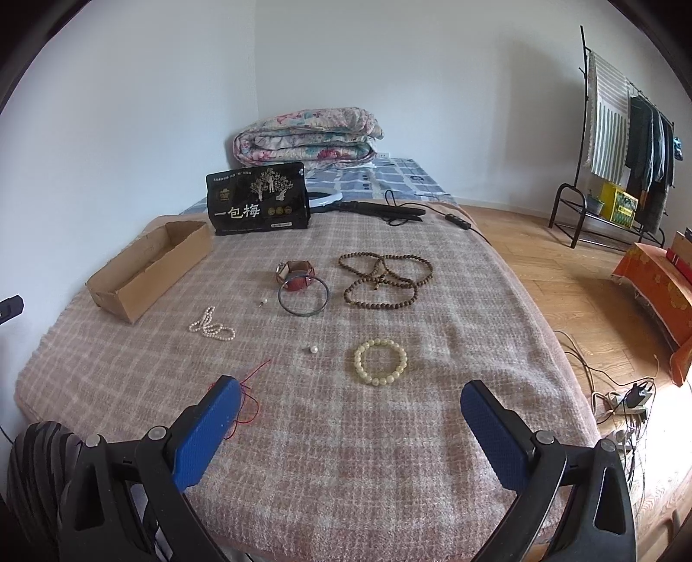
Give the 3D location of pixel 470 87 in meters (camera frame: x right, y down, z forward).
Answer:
(0.805, -1.393, 1.184)

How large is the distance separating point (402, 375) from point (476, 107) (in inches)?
73.33

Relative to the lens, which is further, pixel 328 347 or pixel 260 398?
pixel 328 347

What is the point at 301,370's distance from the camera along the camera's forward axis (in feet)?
0.90

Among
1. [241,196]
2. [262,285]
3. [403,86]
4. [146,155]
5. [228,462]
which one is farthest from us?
[403,86]

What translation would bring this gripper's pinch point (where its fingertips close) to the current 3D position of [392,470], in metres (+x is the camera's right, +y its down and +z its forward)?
(0.036, 0.105, 0.058)

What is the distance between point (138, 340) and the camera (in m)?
0.30

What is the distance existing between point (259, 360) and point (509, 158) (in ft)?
6.62

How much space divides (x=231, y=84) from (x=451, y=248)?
1426 mm

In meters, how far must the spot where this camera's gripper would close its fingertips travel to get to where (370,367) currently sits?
0.15

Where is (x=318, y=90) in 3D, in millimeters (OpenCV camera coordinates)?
(-187, -1329, 1291)

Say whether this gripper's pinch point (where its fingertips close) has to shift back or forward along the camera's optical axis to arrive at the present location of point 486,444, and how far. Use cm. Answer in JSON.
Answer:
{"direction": "back", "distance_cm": 5.3}

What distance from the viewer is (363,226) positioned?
0.56m

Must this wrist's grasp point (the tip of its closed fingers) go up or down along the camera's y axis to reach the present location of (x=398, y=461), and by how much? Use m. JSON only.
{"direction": "down", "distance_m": 0.099}

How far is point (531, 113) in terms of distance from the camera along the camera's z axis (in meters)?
1.19

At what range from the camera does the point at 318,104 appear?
1.35 meters

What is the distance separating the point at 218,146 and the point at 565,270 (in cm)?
186.1

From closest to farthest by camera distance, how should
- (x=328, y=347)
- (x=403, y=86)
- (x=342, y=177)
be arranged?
1. (x=328, y=347)
2. (x=342, y=177)
3. (x=403, y=86)

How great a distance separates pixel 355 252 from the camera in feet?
1.54

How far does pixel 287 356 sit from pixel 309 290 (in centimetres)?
12.1

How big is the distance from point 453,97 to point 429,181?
0.91 m

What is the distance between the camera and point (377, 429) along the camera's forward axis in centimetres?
21.9

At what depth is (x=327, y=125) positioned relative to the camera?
40.89 inches

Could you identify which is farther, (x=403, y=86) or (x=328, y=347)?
(x=403, y=86)

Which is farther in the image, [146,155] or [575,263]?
[575,263]

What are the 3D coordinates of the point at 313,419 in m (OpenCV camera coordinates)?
(-0.031, 0.111, 0.228)

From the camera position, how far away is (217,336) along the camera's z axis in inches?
12.23
